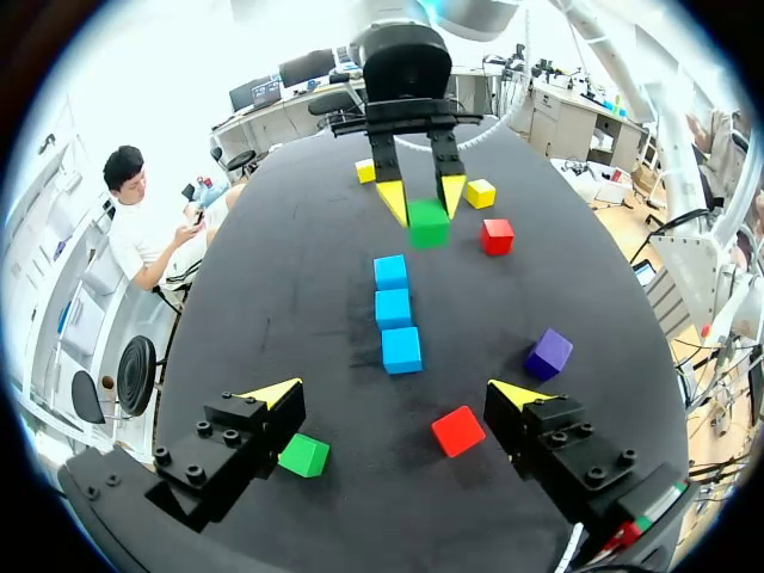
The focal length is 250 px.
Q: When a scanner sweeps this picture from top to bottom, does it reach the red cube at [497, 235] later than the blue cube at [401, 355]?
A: no
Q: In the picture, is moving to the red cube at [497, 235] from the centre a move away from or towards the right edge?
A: towards
